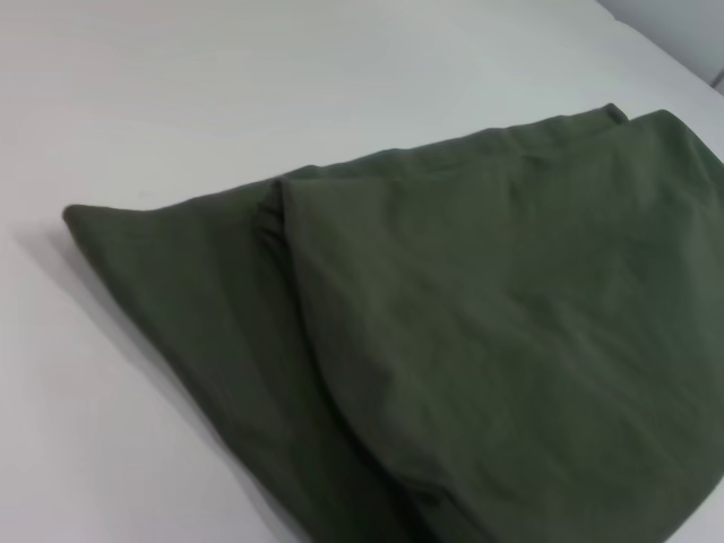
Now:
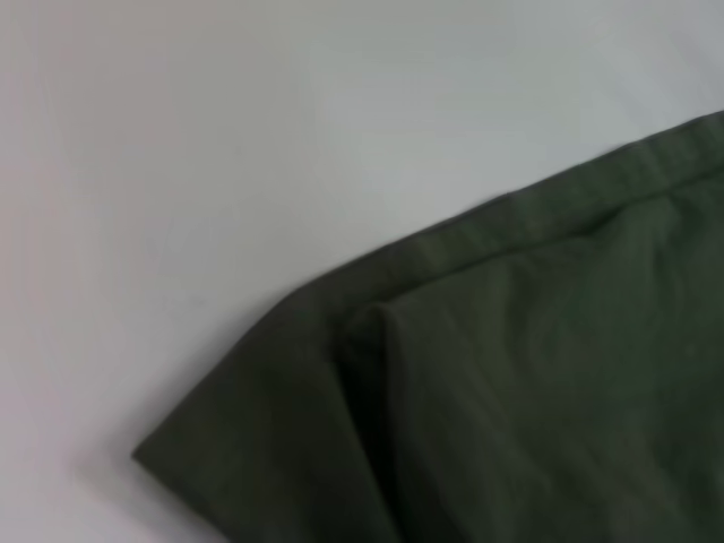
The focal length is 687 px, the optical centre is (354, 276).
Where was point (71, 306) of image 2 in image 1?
[52, 183]
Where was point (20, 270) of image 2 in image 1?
[15, 163]
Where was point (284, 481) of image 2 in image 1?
[215, 285]
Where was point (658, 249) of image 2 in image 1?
[513, 183]
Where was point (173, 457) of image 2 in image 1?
[131, 264]
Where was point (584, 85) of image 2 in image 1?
[453, 95]
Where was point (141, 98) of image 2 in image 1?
[98, 81]
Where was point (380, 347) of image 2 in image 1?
[281, 205]
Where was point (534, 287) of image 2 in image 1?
[407, 193]
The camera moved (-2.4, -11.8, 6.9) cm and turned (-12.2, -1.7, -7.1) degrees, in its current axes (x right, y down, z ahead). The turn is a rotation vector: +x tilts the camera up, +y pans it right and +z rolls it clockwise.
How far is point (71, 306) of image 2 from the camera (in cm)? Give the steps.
Match in image 1: (52, 183)
Lens distortion: small
Corrected for the turn = (52, 183) rotated by (12.2, 1.7, 7.1) degrees = (83, -8)
Disparity in y = -8 - 306 = -314 px
Pixels from centre = -8 - 276 = -284 px
Depth = (focal length * move down - pixels from centre * move ahead) / disparity = (687 * (-11.8) - (-284) * 6.9) / (-314) = (-8106.6 - (-1959.6)) / (-314) = -6147 / (-314) = 19.6 cm
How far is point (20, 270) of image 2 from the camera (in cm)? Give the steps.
Match in image 1: (15, 163)
Lens distortion: small
Corrected for the turn = (15, 163) rotated by (12.2, 1.7, 7.1) degrees = (45, -35)
Disparity in y = -35 - 270 = -305 px
Pixels from centre = -35 - 276 = -311 px
Depth = (focal length * move down - pixels from centre * move ahead) / disparity = (687 * (-11.8) - (-311) * 6.9) / (-305) = (-8106.6 - (-2145.9)) / (-305) = -5960.7 / (-305) = 19.5 cm
